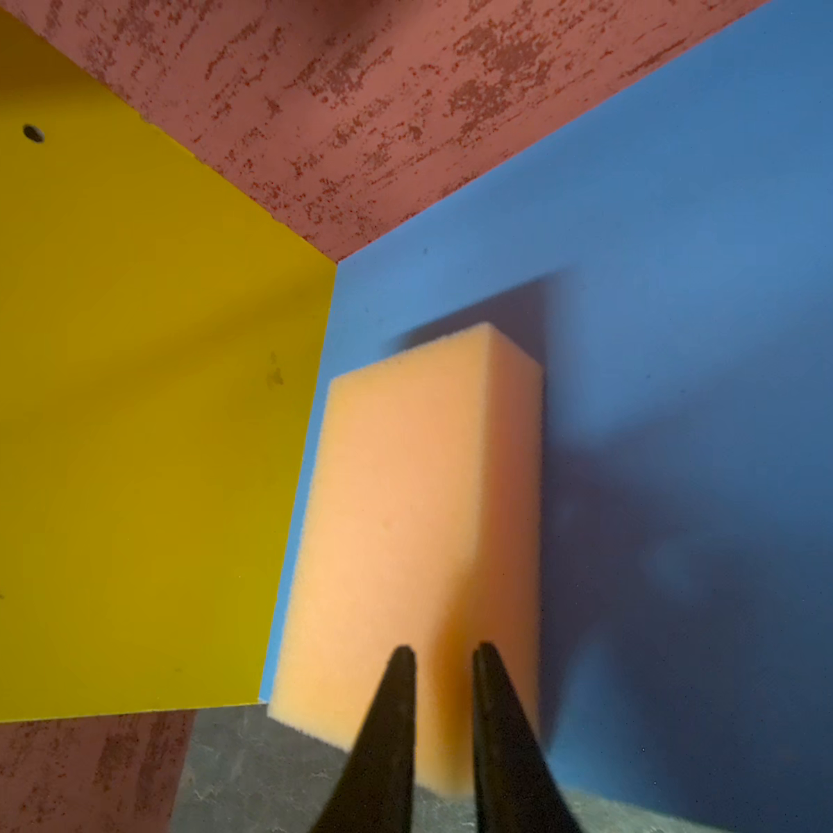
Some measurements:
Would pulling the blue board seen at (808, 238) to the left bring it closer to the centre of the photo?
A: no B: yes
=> B: yes
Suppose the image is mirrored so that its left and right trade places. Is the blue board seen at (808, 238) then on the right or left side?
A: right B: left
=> B: left
